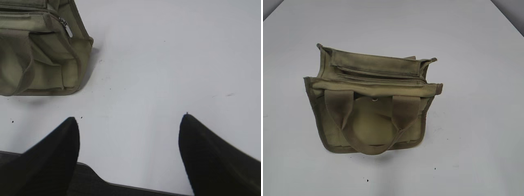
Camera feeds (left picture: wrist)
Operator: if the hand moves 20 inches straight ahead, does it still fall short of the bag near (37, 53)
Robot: No.
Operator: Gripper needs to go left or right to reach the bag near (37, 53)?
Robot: Left.
